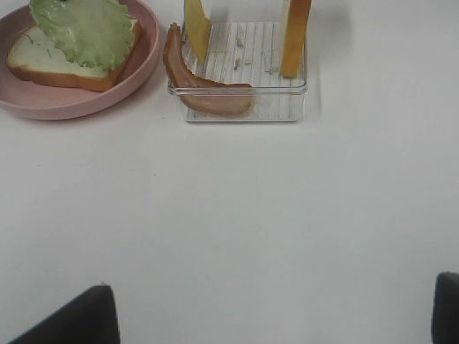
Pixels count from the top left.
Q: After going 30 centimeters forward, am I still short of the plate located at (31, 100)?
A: yes
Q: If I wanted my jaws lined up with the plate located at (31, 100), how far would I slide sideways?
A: 0.239 meters left
